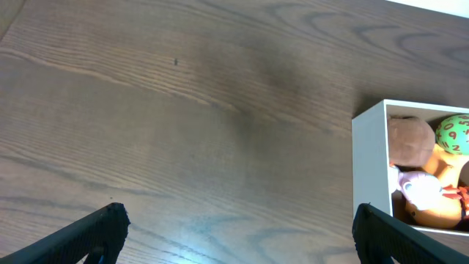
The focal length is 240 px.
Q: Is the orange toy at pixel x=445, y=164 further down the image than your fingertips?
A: No
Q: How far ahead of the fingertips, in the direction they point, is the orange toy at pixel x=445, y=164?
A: 252 mm
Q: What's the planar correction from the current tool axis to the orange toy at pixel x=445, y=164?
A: 342 mm to the right, 145 mm down
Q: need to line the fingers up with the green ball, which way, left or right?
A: Right
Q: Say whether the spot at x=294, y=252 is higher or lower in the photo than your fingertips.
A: Lower
